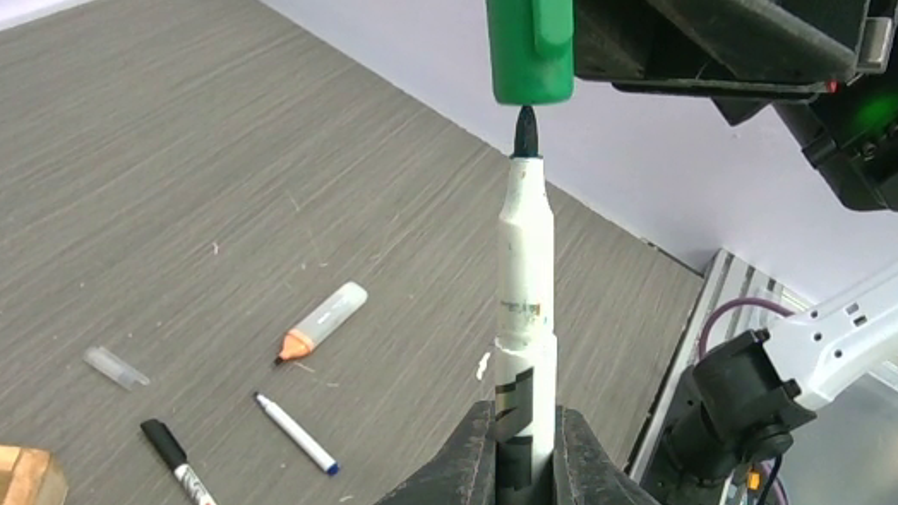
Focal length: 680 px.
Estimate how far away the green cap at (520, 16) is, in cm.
8.8
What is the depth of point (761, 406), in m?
0.488
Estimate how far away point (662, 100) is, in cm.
72.6
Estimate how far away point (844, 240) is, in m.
0.748
